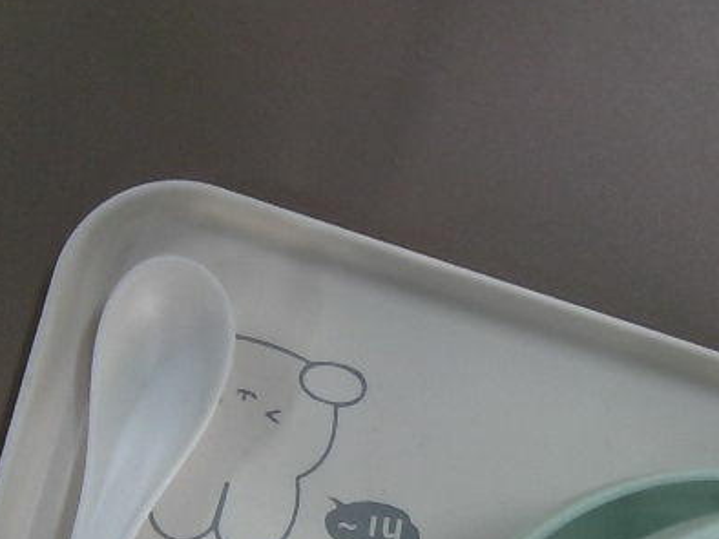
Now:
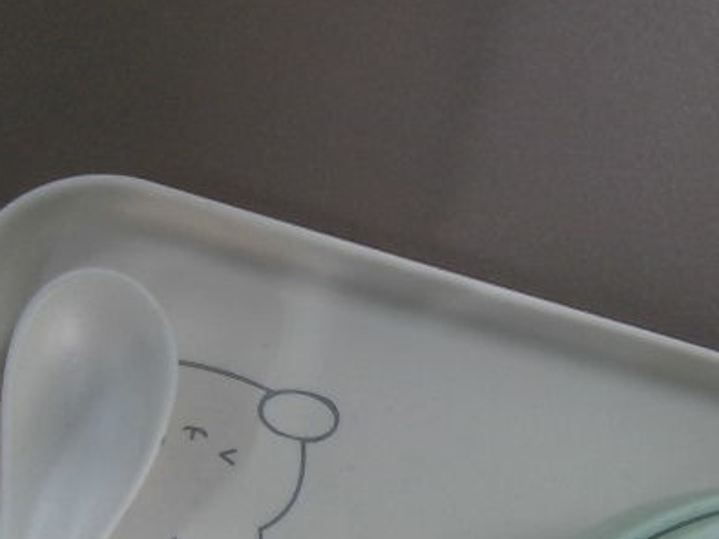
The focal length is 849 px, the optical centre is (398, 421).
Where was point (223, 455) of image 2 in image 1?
[269, 415]
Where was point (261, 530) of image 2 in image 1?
[299, 478]
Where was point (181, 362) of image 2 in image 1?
[238, 336]
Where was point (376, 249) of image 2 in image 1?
[402, 246]
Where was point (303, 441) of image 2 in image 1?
[336, 405]
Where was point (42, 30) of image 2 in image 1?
[133, 59]
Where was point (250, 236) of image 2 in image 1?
[297, 233]
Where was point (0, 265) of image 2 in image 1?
[94, 252]
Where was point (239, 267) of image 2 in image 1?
[287, 259]
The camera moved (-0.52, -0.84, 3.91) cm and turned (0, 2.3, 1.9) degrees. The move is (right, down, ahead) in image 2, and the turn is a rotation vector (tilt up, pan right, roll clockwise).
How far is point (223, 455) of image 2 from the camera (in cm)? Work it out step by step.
In image 1: (269, 415)
Lens distortion: small
Without the rotation = (269, 415) rotated by (0, -2.3, -1.9) degrees = (234, 420)
Parallax in y = 420 − 455 = -35 px
Pixels from centre = 420 − 421 = -1 px
Depth = (focal length × move down − pixels from centre × move ahead) ÷ parallax = (849 × (-0.84) − (-1) × 3.91) ÷ (-35) = (-713.16 − (-3.91)) ÷ (-35) = -709.25 ÷ (-35) = 20.3 cm
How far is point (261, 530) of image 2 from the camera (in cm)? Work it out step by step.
In image 1: (299, 478)
Lens distortion: small
Without the rotation = (299, 478) rotated by (0, -2.3, -1.9) degrees = (266, 482)
Parallax in y = 482 − 530 = -48 px
Pixels from centre = 482 − 421 = 61 px
Depth = (focal length × move down − pixels from centre × move ahead) ÷ parallax = (849 × (-0.84) − 61 × 3.91) ÷ (-48) = (-713.16 − 238.51) ÷ (-48) = -951.67 ÷ (-48) = 19.8 cm
